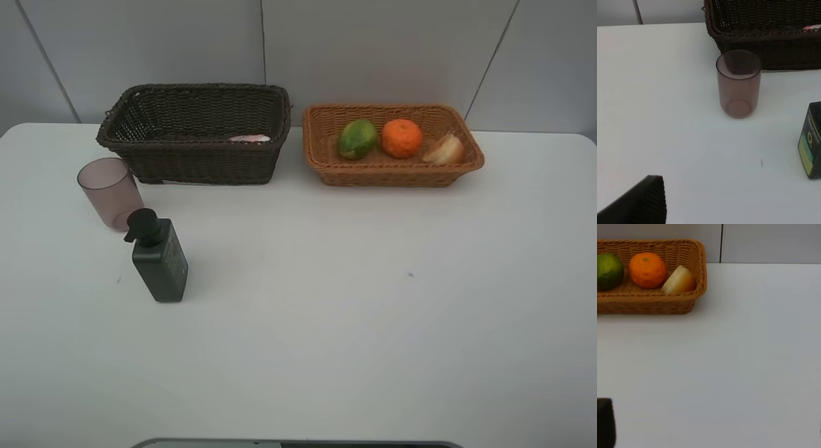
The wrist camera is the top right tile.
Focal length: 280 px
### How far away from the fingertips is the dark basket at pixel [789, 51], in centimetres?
41.0

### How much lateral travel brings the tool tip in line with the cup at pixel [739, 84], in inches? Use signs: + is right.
-0.4

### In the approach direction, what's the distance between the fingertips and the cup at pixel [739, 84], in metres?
0.286

